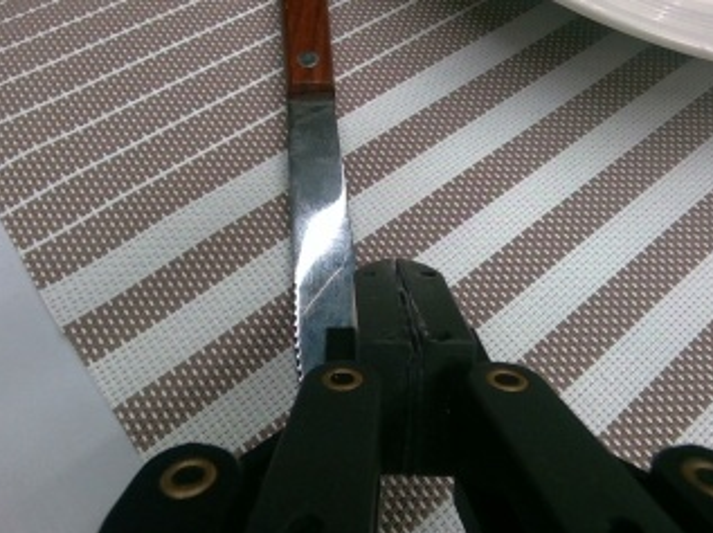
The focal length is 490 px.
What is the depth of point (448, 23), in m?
0.15
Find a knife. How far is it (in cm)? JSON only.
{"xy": [316, 203], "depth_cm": 12.3}
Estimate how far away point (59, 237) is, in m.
0.12
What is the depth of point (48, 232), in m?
0.12
